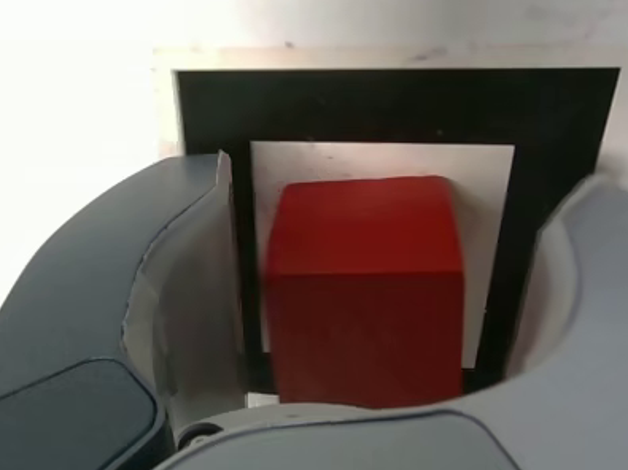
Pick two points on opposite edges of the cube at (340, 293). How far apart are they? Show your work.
Actual span ≈ 3.9 cm
Edge pixels: (264, 297), (463, 289)
Span in the image = sqrt((463 - 264)^2 + (297 - 289)^2) = 199 px
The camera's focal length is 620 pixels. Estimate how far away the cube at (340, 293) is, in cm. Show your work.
Distance = focal length * actual span / span in the image = 620 * 3.9 / 199 = 12.2 cm
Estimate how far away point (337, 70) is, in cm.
14.1
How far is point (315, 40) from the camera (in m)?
0.139
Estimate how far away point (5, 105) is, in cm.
16.3
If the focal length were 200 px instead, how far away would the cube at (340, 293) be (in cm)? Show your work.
Distance = focal length * actual span / span in the image = 200 * 3.9 / 199 = 3.9 cm
